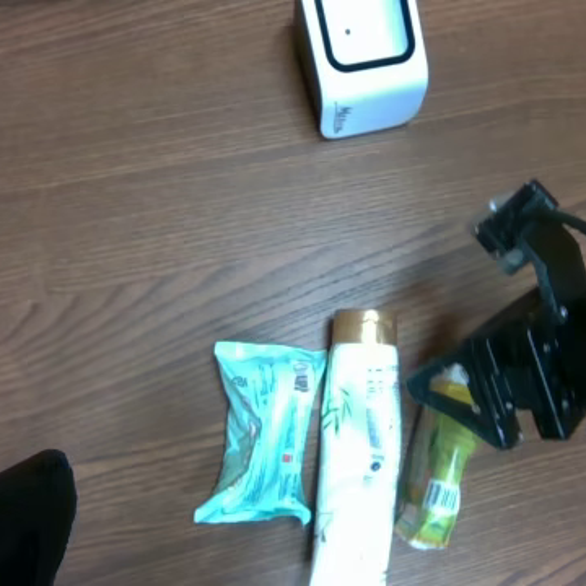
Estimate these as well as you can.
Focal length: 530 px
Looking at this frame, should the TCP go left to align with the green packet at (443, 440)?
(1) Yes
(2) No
2
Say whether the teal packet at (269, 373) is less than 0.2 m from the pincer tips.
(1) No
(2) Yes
1
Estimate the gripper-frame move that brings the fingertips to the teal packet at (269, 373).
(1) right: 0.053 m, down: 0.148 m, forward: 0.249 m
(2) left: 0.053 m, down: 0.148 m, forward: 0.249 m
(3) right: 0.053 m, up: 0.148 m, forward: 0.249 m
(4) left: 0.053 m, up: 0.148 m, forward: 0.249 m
2
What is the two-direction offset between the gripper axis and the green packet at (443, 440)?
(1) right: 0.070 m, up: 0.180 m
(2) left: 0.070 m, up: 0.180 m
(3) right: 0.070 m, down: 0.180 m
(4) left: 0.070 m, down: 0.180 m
3
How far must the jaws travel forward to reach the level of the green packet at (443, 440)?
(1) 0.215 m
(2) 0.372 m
1
